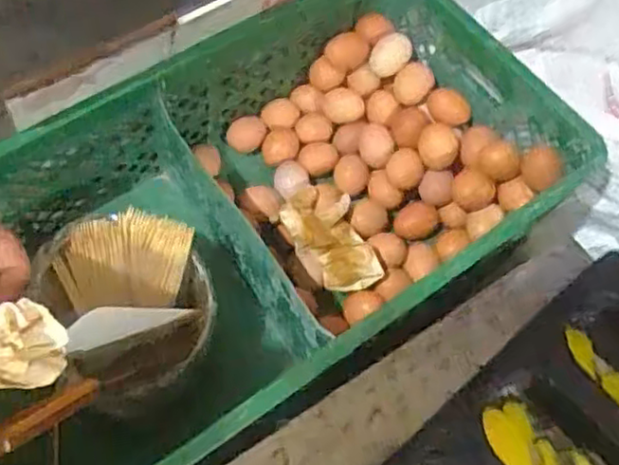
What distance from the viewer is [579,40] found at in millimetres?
979

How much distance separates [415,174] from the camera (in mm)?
773

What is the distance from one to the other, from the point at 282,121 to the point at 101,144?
246mm

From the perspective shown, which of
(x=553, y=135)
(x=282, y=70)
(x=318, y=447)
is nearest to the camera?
(x=318, y=447)

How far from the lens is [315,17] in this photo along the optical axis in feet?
2.493

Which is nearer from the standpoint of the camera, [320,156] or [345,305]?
[345,305]

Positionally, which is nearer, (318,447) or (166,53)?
(318,447)

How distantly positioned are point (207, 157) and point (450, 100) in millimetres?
288

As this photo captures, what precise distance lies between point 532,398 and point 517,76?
1.135 feet

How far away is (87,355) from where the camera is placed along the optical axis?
23.84 inches

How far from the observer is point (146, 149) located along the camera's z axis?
0.733 m

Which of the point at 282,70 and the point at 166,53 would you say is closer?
the point at 166,53

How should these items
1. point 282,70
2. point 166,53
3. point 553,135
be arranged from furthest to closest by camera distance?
1. point 282,70
2. point 553,135
3. point 166,53

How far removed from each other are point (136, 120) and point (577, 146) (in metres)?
0.442

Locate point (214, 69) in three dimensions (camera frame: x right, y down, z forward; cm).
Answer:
(-10.5, -17.9, 71.3)

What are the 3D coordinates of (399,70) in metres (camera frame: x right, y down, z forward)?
(0.104, -0.193, 0.796)

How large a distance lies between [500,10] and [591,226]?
35.3cm

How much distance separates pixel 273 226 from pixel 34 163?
0.857 feet

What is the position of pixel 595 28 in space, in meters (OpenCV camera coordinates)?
(0.392, -0.287, 0.965)

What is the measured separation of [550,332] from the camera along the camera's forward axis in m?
0.566

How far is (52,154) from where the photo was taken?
62.3 centimetres

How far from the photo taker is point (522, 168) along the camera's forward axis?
0.726 metres

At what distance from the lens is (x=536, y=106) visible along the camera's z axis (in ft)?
2.372
